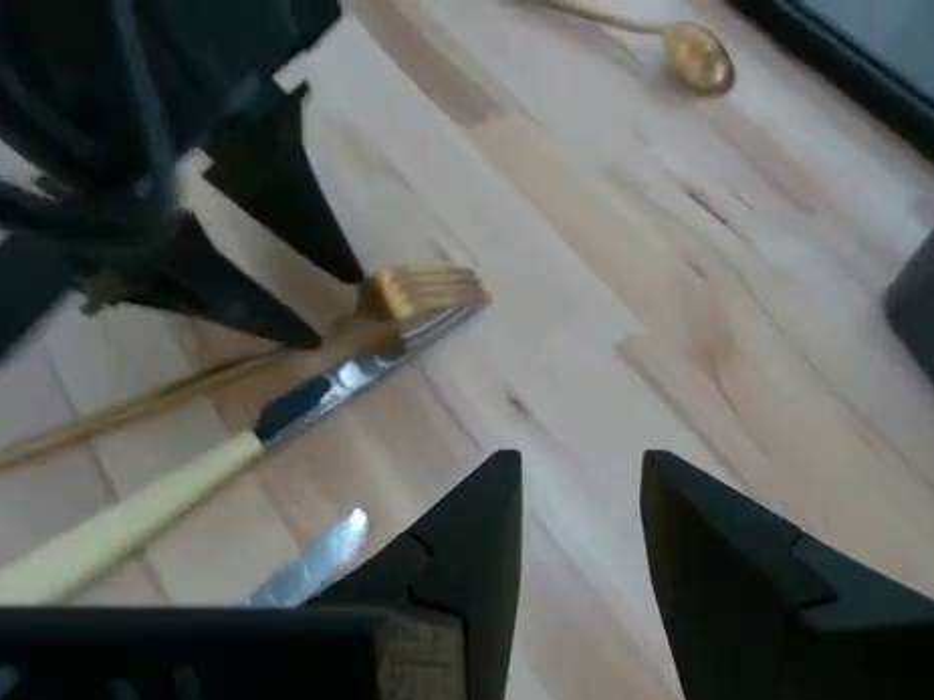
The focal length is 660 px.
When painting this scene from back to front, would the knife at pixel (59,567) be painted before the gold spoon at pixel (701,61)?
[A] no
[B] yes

[A] no

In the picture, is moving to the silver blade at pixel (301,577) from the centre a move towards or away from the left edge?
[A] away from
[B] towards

[B] towards

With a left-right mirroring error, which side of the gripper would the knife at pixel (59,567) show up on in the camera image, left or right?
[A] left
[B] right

[B] right

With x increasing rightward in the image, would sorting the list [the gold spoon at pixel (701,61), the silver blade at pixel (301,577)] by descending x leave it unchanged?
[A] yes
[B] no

[A] yes

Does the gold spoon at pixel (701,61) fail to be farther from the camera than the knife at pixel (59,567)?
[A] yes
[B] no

[B] no

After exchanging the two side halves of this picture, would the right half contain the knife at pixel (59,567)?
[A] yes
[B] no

[A] yes

